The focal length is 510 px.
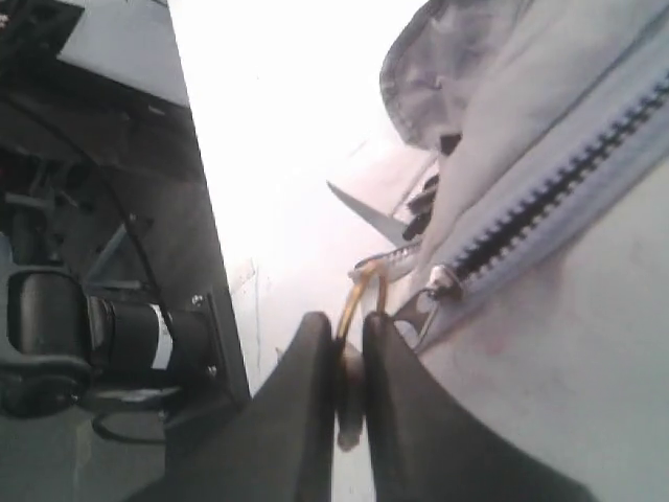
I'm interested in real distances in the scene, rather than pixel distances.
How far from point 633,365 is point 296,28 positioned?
417 millimetres

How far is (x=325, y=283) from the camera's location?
1.214ft

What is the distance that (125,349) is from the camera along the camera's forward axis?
366mm

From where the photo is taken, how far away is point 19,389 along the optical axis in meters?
0.31

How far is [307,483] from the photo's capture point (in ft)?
0.20

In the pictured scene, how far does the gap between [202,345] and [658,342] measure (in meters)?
0.31

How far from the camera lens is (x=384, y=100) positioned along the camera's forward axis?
0.37 m

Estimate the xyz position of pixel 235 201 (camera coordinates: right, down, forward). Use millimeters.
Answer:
(-92, -26, 488)

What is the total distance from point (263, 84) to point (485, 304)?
1.116 ft

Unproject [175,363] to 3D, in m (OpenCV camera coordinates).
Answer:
(-0.119, 0.102, 0.390)

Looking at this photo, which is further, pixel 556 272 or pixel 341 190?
pixel 341 190

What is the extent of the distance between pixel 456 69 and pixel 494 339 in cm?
18.1

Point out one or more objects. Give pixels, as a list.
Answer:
- grey zipper (544, 210)

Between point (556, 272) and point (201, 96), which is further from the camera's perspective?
point (201, 96)

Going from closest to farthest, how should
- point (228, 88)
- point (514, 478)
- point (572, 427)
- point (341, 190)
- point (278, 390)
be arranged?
point (514, 478)
point (278, 390)
point (572, 427)
point (341, 190)
point (228, 88)

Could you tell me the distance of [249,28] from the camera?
58.1cm

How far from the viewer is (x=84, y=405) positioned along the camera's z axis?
1.205 feet

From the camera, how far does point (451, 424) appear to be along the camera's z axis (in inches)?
2.89
